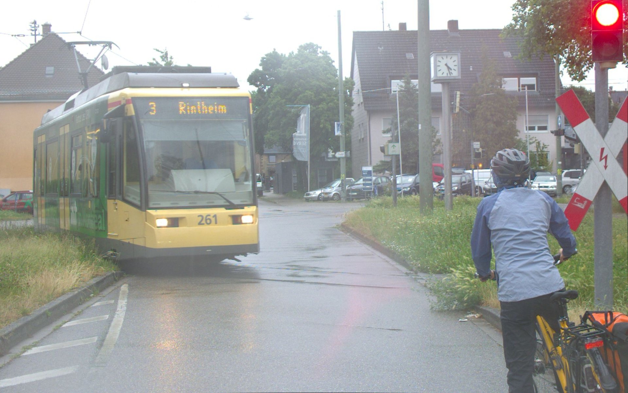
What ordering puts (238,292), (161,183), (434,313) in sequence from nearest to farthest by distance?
(434,313), (238,292), (161,183)

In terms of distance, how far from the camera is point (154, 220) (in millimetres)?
17212

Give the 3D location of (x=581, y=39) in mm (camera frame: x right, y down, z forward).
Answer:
(8824, -4976, 36758)

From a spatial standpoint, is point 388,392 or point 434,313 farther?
point 434,313

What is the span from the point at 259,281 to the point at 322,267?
2.57m

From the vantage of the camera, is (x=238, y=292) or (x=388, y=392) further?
(x=238, y=292)

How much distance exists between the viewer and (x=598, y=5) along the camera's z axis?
3351 cm

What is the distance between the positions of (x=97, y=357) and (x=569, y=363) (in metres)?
4.90

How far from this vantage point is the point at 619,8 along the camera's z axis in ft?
120

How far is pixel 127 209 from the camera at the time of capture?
17.8 metres

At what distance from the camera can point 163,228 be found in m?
17.2

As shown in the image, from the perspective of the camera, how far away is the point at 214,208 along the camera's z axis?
17.6 m

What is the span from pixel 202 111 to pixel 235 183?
4.21ft

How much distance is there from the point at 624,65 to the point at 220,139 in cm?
2780

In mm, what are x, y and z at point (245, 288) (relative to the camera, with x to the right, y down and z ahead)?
(-892, 1276, 15022)

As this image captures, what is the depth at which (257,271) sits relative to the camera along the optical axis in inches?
720

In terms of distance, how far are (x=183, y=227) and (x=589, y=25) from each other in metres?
23.7

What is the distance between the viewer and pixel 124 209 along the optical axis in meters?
18.0

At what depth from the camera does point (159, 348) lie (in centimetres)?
976

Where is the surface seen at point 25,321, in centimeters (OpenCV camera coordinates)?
(-279, 124, 1089)

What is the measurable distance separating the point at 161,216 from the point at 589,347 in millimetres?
12314

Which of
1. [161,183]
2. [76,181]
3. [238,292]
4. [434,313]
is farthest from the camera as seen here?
[161,183]

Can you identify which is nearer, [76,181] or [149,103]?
[76,181]
